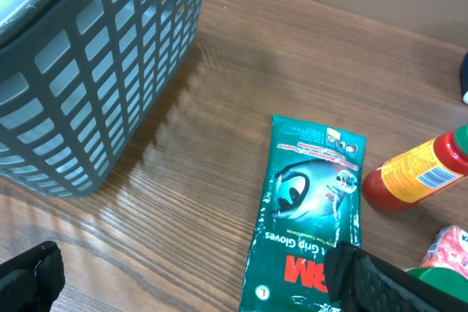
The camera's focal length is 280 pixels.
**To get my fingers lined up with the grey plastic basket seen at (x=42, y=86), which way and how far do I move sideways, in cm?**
Left by 9.1 cm

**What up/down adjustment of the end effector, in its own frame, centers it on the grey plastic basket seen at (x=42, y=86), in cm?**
Up by 3.7 cm

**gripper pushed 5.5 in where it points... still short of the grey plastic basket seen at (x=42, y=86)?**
No

